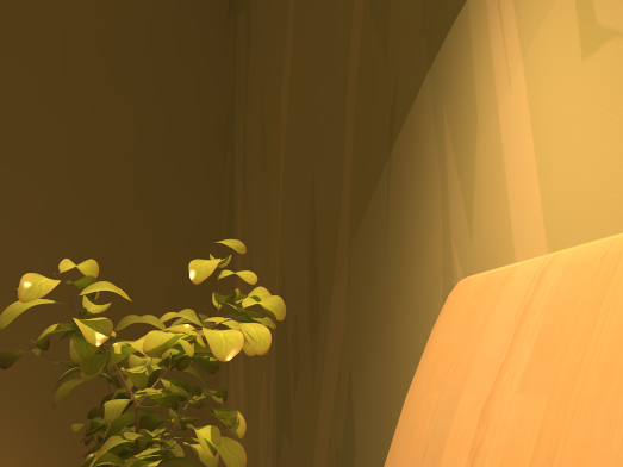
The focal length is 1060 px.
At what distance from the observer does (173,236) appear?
4.19 m

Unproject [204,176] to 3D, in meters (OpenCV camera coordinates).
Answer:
(-0.43, -0.23, 4.25)

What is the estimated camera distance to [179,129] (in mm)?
4255

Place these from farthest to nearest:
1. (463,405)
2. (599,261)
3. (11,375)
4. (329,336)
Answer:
(11,375) → (329,336) → (463,405) → (599,261)

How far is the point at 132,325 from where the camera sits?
4.11 m

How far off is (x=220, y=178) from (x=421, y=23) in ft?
8.28

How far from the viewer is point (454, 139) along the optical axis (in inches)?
63.8

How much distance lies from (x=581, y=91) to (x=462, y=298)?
0.31 metres

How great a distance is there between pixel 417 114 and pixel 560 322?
0.84 m

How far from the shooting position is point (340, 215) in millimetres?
2327

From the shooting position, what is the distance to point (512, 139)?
1.40 m

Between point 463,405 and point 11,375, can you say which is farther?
point 11,375

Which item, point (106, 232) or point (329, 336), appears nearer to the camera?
point (329, 336)

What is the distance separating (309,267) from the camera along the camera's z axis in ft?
8.59

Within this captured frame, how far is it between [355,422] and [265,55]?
5.27ft

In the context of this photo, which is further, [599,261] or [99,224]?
[99,224]

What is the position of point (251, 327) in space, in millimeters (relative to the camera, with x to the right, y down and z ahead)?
(-74, 116, 1325)

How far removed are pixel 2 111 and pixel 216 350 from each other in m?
3.11

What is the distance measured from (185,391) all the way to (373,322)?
0.67 meters

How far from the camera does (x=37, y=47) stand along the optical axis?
418cm

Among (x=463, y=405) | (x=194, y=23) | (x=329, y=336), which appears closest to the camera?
(x=463, y=405)

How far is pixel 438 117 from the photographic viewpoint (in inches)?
66.8

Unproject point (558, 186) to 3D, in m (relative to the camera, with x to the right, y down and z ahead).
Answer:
(0.30, -0.06, 1.26)
